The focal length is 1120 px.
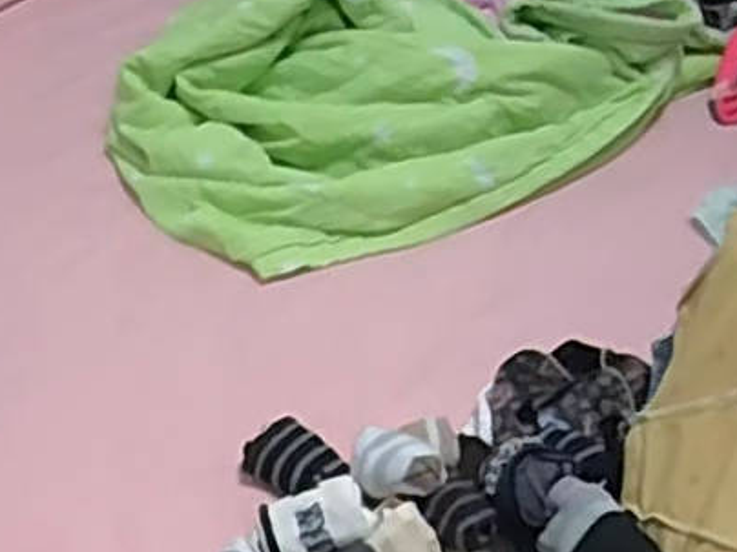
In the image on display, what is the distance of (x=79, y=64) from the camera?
4.660 ft

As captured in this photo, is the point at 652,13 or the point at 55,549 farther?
the point at 652,13

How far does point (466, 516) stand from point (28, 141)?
0.76m

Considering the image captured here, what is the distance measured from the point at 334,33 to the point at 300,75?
0.215ft

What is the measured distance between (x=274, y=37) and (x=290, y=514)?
0.61 m

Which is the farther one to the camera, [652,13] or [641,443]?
[652,13]

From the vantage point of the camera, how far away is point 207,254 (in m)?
1.21

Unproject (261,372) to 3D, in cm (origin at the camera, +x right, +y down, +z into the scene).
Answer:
(-10.4, 9.4, 108.3)

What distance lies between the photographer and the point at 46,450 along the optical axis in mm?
1022

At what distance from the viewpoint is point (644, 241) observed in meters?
1.54

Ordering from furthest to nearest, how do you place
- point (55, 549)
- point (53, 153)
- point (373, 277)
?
point (53, 153)
point (373, 277)
point (55, 549)

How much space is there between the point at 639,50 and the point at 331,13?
37.5 centimetres

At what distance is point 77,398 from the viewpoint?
3.520 feet

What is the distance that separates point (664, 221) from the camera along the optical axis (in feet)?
5.03

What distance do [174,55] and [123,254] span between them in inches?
9.51

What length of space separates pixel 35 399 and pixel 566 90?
2.306 ft

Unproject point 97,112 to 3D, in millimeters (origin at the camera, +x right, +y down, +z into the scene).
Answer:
(-334, -202, 1376)

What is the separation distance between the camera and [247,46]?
4.229ft

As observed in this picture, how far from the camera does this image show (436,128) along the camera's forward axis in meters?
1.26

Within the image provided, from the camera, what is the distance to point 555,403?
40.63 inches

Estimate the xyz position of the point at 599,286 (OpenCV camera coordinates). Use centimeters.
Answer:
(31.6, 1.6, 154.7)

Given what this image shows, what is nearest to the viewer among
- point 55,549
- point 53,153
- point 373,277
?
point 55,549

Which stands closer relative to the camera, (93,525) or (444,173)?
(93,525)
